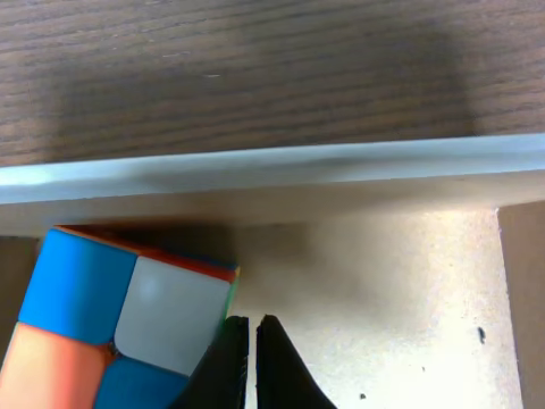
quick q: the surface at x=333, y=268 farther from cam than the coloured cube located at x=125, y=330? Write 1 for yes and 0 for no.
1
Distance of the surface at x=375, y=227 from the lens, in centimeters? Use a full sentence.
The depth of the surface at x=375, y=227 is 14.6 centimeters.
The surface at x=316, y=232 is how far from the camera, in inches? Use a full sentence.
The surface at x=316, y=232 lies at roughly 5.7 inches from the camera.
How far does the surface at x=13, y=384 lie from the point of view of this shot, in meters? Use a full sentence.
The camera sees the surface at x=13, y=384 at a depth of 0.079 meters.
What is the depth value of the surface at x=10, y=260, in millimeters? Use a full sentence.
Looking through the camera, the surface at x=10, y=260 is about 121 millimeters away.
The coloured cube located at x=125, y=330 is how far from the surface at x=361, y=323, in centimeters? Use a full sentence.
As the crow flies, the surface at x=361, y=323 to the coloured cube located at x=125, y=330 is 9.0 centimeters.
